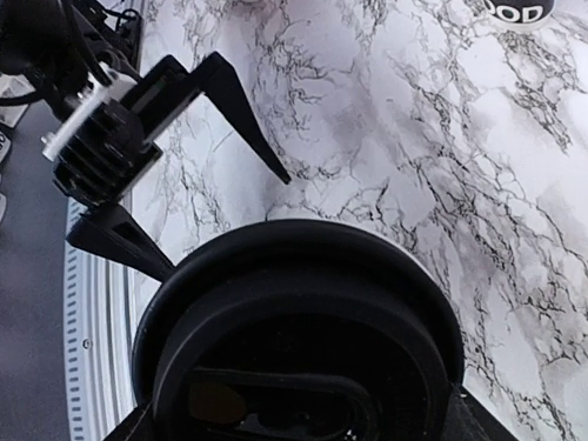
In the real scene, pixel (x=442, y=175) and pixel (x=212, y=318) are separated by 23.3 centimeters, point to point.
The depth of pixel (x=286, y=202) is 32.2 centimeters.
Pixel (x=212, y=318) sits 8.0 centimeters from the camera.
